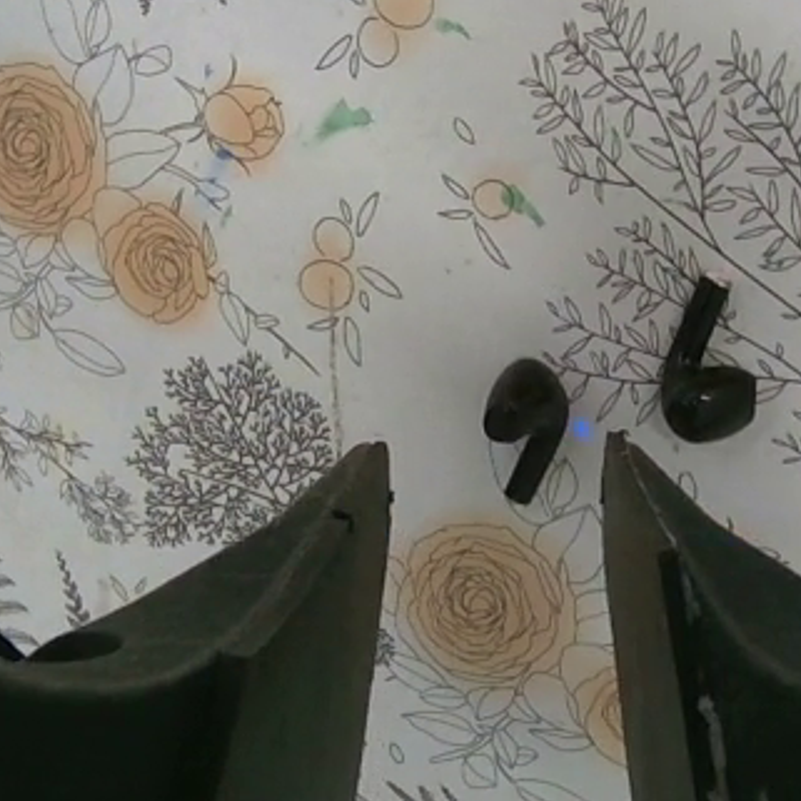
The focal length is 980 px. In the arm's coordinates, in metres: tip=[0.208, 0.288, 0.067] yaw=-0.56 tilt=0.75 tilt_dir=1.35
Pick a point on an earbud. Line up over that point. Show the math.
Earbud: pixel (707, 402)
Going straight down, the gripper lands at: (576, 387)
Gap right in the picture ≈ 0.026 m
Gap up in the picture ≈ 0.001 m
Picture right, in the arm's axes = (cos(yaw), sin(yaw)) = (cos(-0.56), sin(-0.56)) = (0.847, -0.531)
Picture up, in the arm's axes = (-sin(yaw), cos(yaw)) = (0.531, 0.847)
Move = gap right × picture right + gap up × picture up = 0.026 × (0.847, -0.531) + 0.001 × (0.531, 0.847) = (0.023, -0.013) m
Goal = tip + move = (0.208, 0.288) + (0.023, -0.013) = (0.231, 0.275) m
Distance to move = √(0.023² + (-0.013)²) = 0.026 m
Lined up to begin with (within 0.02 m)? 0.026 ≥ 0.02, so no
